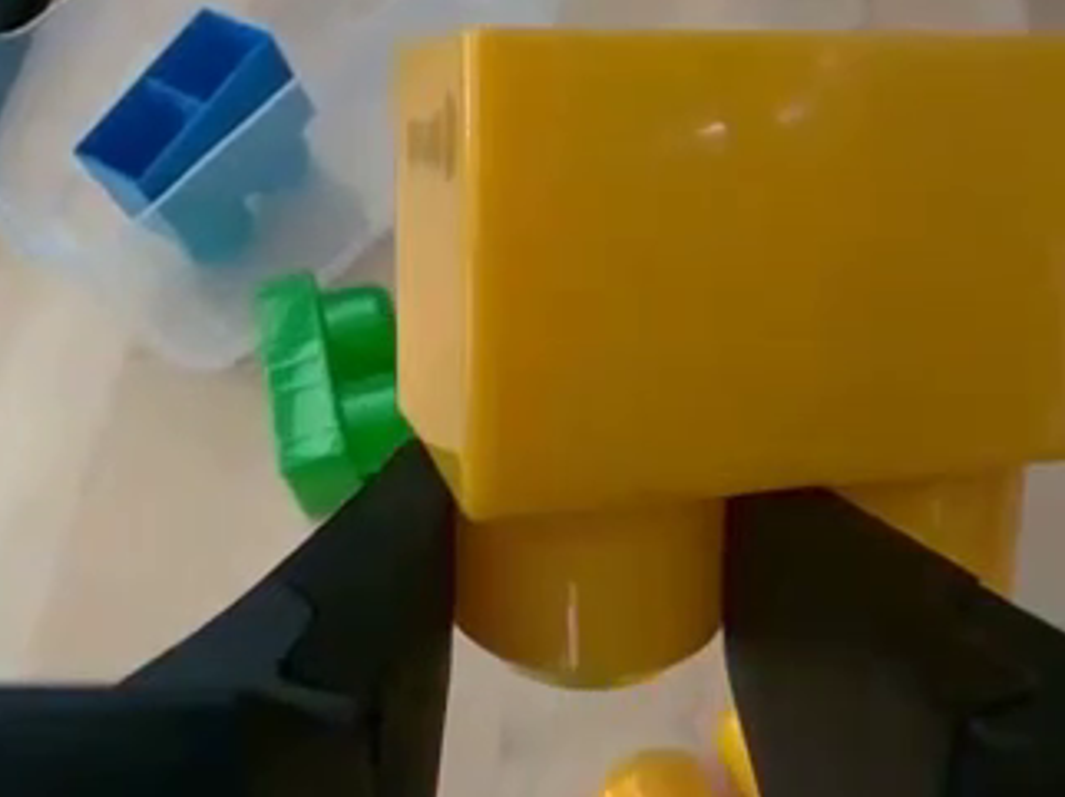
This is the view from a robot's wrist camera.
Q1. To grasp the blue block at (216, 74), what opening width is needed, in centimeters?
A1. 6 centimeters

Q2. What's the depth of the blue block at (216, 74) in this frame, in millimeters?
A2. 337 millimeters

